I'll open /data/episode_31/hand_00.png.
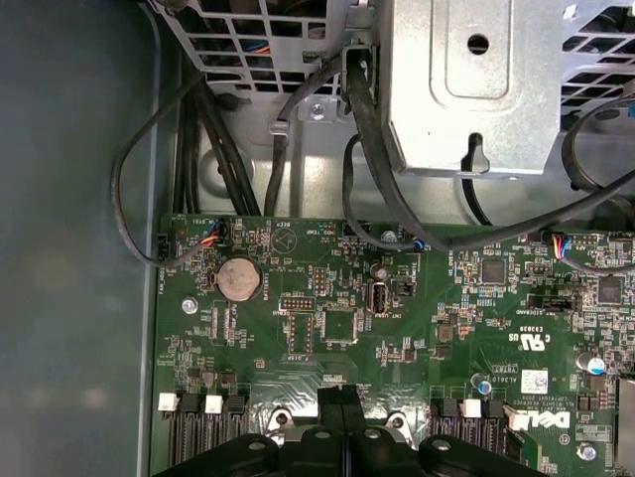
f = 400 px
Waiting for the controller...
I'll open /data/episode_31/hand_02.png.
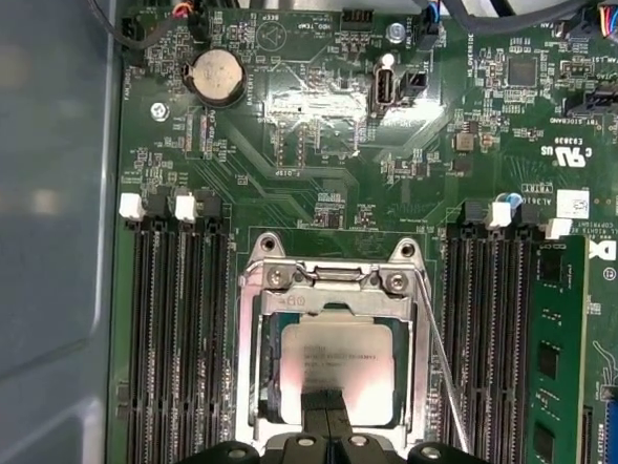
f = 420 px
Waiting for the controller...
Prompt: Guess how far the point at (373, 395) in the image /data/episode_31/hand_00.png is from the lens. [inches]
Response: Roughly 7.4 inches.

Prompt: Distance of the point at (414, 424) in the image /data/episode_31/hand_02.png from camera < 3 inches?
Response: no

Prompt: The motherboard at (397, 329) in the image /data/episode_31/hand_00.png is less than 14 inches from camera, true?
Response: yes

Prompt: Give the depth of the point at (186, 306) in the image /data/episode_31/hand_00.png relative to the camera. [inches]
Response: I'd estimate 7.4 inches.

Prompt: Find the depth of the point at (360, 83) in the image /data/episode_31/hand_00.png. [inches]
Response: Maybe 4.9 inches.

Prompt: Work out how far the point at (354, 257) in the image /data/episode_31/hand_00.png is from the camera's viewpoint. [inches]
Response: Around 7.5 inches.

